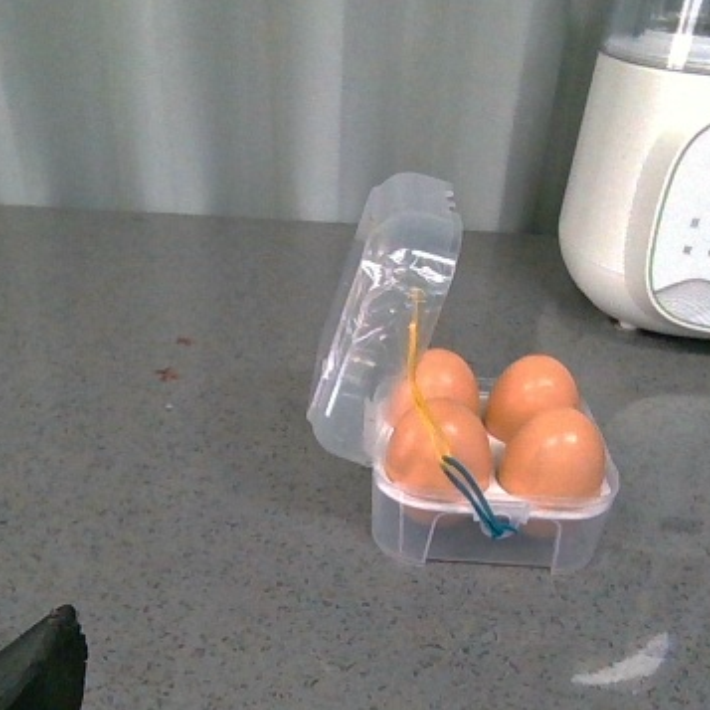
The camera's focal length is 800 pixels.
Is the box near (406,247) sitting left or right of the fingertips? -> Right
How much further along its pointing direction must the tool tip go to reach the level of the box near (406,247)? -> Approx. 8.0 inches
